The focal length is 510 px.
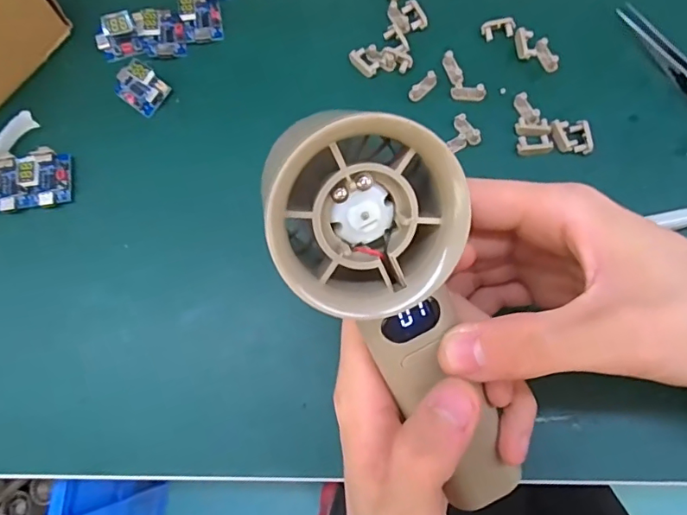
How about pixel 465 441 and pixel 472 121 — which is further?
pixel 472 121

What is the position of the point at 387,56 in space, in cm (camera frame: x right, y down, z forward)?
(2.6, -11.5, 30.1)

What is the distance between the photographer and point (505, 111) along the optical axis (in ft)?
0.958

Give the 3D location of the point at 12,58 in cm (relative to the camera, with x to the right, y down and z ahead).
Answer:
(-18.5, -11.1, 30.0)

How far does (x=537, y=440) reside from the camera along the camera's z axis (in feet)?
0.795

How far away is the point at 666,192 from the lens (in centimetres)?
27.6

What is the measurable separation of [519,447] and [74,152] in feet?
0.926

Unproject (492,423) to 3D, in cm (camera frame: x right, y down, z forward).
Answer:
(5.8, 6.5, 19.4)

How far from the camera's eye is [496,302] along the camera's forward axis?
9.13 inches

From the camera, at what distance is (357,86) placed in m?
0.307

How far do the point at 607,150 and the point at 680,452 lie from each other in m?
0.162

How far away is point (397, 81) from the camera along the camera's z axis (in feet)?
0.991

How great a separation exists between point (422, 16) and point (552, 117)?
96 mm

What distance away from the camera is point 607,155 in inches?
11.11

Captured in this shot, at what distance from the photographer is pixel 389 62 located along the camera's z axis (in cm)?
30.1

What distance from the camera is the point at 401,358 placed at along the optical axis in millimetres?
173

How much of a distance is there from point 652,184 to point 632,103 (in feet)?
0.162

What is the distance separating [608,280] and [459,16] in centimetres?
20.8

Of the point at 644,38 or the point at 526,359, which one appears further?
the point at 644,38

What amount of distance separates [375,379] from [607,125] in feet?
0.680
